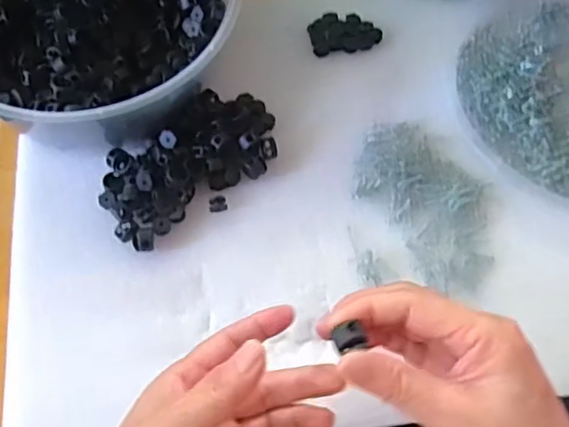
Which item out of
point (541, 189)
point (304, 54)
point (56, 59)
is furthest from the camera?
point (304, 54)

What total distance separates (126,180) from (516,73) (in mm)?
342

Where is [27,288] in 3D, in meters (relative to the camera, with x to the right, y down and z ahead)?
(-0.190, 0.055, 0.433)

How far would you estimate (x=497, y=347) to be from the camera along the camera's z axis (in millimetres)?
300

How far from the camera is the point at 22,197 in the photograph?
46.2cm

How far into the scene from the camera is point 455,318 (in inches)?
12.11

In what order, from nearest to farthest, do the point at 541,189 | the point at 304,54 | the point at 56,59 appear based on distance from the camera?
the point at 56,59
the point at 541,189
the point at 304,54

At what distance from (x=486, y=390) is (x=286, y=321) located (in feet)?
0.406

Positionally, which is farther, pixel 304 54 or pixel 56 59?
pixel 304 54

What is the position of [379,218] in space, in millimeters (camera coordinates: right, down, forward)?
(72, 2, 476)

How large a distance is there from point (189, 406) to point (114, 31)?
1.043ft

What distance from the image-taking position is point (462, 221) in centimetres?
48.0

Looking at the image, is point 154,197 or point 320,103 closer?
point 154,197

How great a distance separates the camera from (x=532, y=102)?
1.688 ft

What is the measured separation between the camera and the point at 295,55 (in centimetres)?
54.0

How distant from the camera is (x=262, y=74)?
0.524 metres

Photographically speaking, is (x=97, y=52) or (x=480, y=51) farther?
(x=480, y=51)

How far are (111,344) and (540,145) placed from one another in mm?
367

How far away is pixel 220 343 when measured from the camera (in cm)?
36.0

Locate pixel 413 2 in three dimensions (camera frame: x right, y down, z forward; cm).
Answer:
(12.1, -20.1, 56.8)

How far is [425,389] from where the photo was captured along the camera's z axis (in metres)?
0.299

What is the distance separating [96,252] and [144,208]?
4.9 centimetres

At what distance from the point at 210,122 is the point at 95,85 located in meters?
0.097
